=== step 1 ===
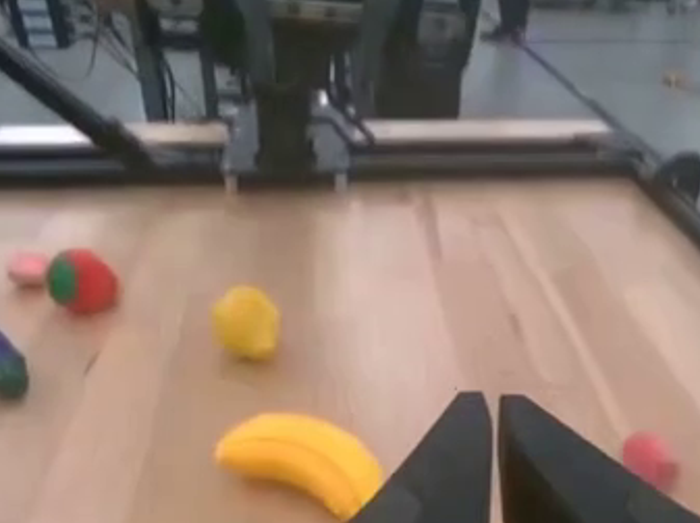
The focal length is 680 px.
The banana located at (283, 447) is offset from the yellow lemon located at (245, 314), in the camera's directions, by 0.041 m to the right, 0.069 m down and 0.086 m back.
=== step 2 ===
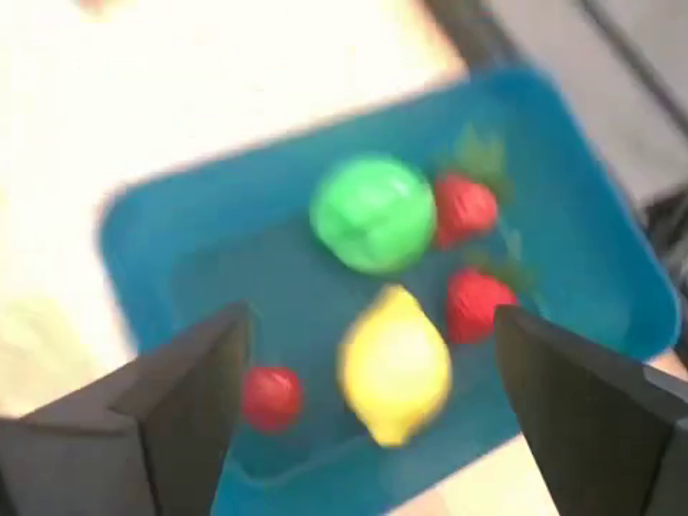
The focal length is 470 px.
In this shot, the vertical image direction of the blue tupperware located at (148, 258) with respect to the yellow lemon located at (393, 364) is up.
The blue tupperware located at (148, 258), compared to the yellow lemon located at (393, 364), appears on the left side in the image.
